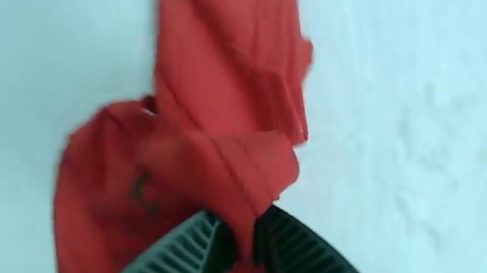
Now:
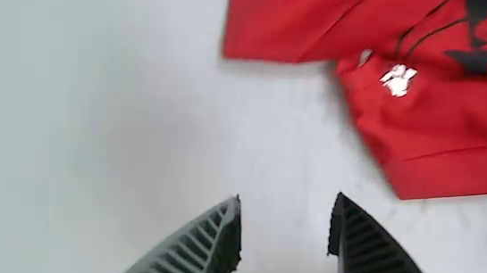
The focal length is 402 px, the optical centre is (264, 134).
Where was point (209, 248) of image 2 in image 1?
on the gripper
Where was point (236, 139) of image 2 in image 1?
hidden
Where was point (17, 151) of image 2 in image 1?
out of view
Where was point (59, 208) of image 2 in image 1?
out of view
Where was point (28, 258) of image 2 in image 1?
out of view
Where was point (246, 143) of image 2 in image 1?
hidden
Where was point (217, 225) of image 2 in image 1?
on the gripper
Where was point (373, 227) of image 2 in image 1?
on the gripper
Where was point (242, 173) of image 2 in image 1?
out of view
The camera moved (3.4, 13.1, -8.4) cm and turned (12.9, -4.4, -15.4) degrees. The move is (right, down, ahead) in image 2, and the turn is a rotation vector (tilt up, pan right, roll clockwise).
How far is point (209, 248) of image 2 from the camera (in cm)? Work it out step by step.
Match in image 1: it moves with the camera, so can't triangulate
Depth by eye ≈ 10.7 cm
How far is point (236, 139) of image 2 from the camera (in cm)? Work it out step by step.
Match in image 1: hidden, so can't triangulate
Depth by eye ≈ 30.4 cm
